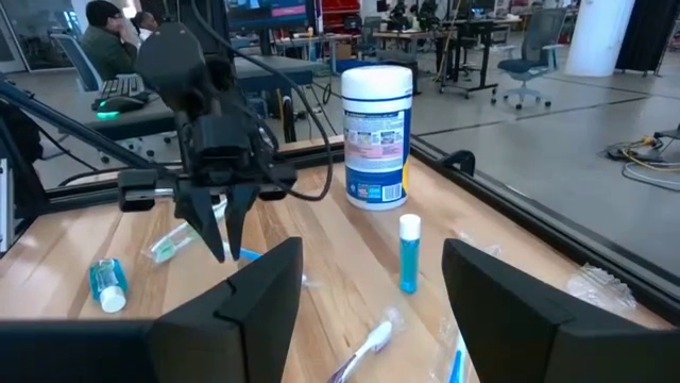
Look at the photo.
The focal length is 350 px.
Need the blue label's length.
5.7 in
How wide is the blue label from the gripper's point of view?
3.8 in
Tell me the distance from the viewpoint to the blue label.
19.9 in
